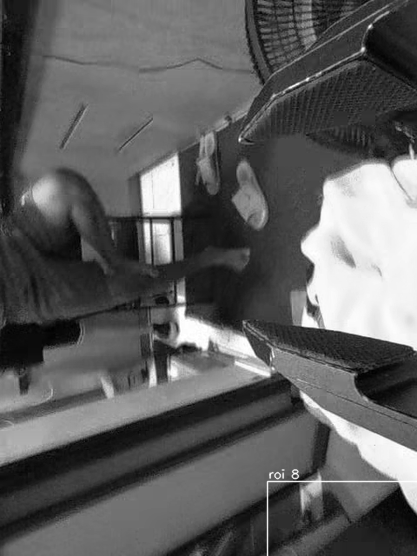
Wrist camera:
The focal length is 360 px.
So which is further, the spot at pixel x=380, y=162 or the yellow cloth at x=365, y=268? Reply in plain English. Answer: That's the spot at pixel x=380, y=162.
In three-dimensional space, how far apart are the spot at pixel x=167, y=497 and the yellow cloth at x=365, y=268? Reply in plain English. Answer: About 799 mm, straight-line.
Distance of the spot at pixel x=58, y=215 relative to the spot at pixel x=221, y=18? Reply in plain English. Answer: Somewhere around 660 mm.
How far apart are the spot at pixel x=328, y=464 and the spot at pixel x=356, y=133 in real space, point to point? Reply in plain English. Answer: Best guess: 981 mm.
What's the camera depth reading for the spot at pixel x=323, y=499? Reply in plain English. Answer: The camera is 1070 mm from the spot at pixel x=323, y=499.
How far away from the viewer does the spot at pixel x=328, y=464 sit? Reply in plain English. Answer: Maybe 1046 mm.
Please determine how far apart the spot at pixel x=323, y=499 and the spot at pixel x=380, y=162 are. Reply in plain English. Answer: That's roughly 1127 mm.
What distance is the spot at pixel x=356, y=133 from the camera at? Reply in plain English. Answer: Estimated at 419 mm.
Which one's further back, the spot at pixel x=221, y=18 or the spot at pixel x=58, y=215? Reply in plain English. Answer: The spot at pixel x=58, y=215, I'd say.
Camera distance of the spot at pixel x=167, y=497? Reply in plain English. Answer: It's about 813 mm away.
